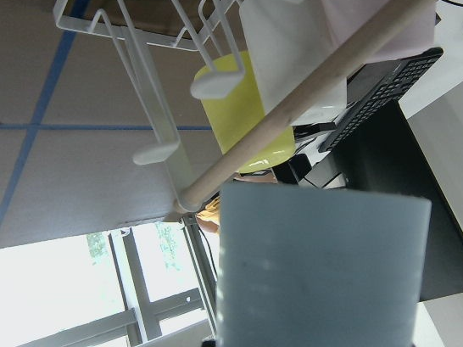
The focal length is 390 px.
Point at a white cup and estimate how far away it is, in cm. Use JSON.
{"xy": [320, 270], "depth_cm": 8.5}
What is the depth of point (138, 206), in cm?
75.8
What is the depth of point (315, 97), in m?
0.203
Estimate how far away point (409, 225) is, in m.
0.092
